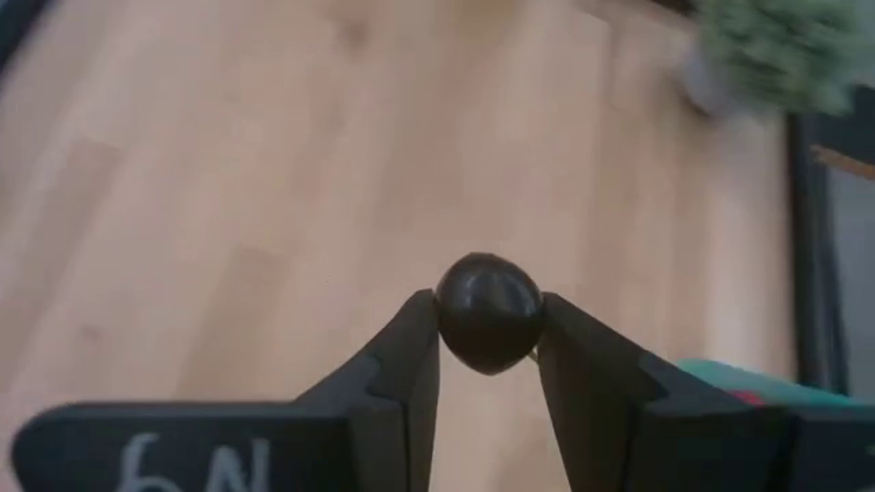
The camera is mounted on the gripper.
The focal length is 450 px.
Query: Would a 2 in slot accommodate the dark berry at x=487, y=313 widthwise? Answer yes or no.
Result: Yes.
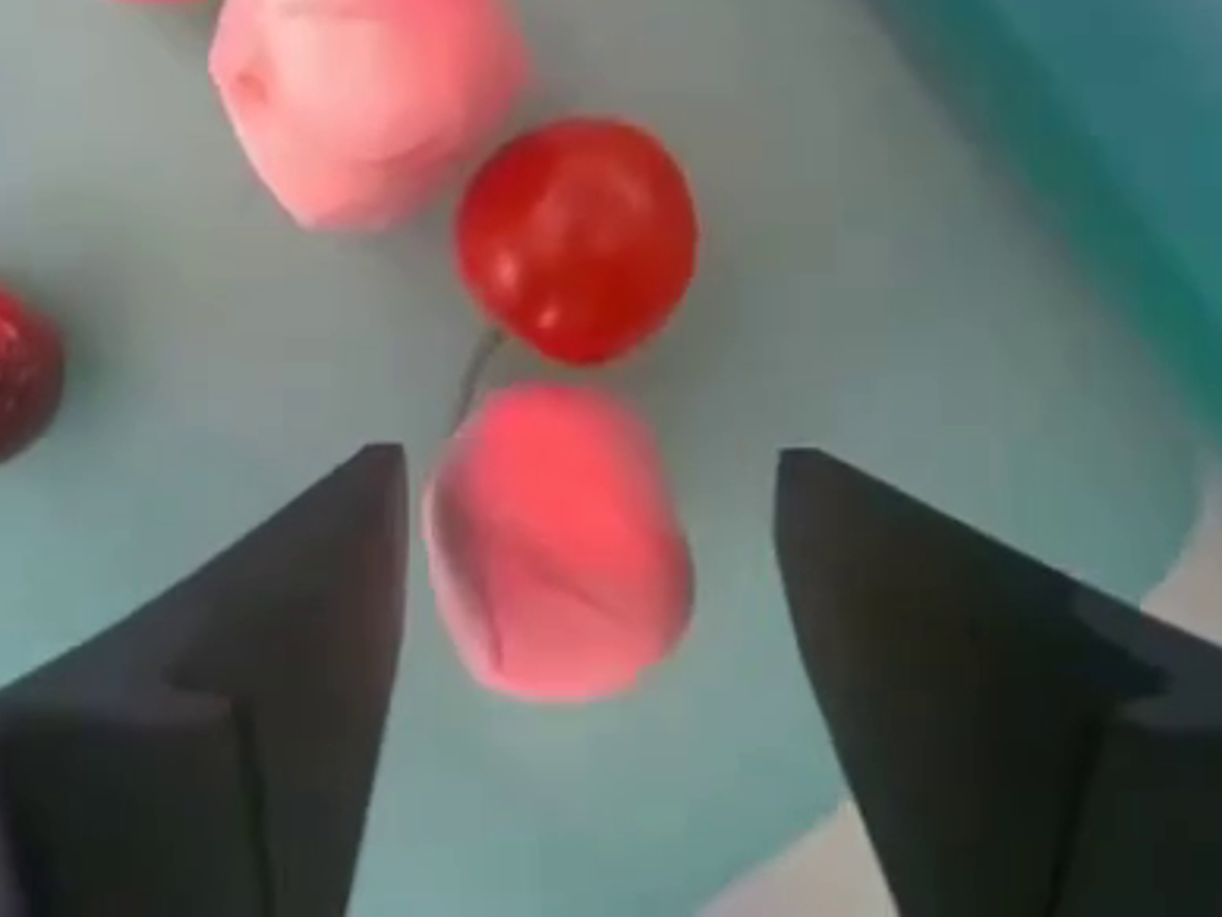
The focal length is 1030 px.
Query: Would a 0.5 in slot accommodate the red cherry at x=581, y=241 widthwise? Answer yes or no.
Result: No.
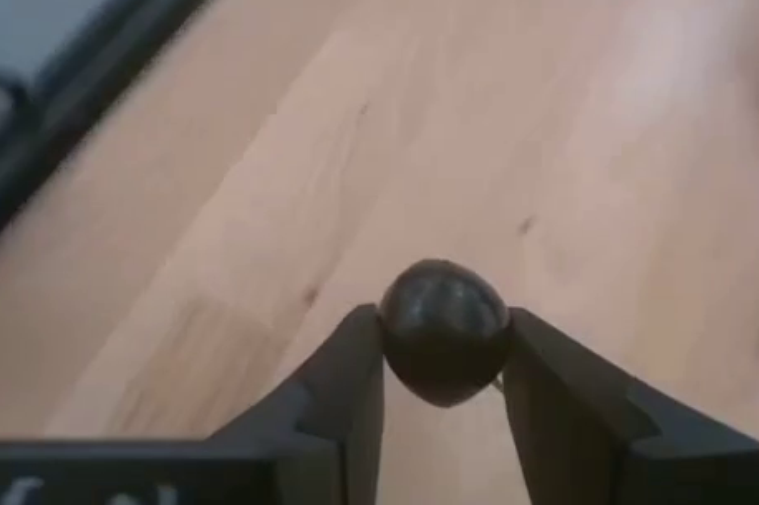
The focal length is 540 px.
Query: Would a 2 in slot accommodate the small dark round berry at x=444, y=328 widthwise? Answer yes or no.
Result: Yes.
